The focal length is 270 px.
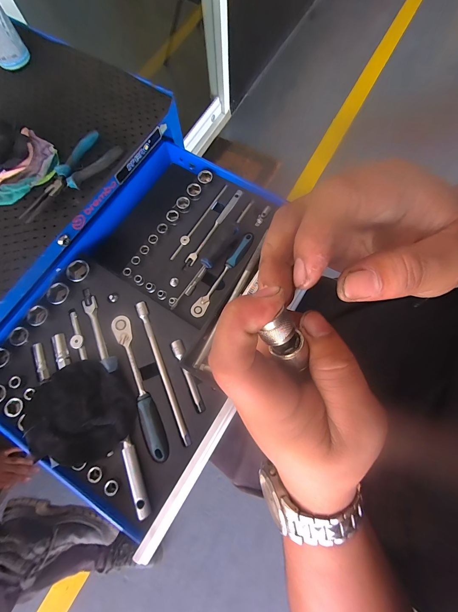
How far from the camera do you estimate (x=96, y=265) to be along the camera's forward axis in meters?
0.49

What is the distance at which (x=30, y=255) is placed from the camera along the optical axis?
416 millimetres

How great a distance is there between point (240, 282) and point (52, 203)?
334 mm

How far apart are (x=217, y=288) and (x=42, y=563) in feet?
2.70

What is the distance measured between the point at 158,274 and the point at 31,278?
218 mm

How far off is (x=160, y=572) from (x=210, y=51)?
8.161ft

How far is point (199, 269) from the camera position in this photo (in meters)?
0.49

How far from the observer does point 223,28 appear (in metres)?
1.32

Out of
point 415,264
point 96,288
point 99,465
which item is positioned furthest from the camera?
point 96,288

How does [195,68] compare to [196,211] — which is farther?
[195,68]

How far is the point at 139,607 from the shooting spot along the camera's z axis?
41.52 inches

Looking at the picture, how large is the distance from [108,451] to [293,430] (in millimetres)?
396

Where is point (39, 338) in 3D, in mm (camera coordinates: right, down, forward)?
(-330, 57, 462)

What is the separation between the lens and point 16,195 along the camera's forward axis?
1.437ft

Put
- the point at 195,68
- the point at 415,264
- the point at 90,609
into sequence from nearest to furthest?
the point at 415,264, the point at 90,609, the point at 195,68

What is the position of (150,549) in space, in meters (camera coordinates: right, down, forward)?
(-0.103, 0.318, 0.348)

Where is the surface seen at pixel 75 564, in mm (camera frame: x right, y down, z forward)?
(-491, 825, 848)

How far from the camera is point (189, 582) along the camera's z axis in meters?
1.08

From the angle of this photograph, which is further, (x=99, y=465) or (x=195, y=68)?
(x=195, y=68)

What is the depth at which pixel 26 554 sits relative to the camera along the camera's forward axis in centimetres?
64.6

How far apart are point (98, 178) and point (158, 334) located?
283mm

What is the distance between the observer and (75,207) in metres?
0.44

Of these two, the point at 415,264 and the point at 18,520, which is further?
the point at 18,520
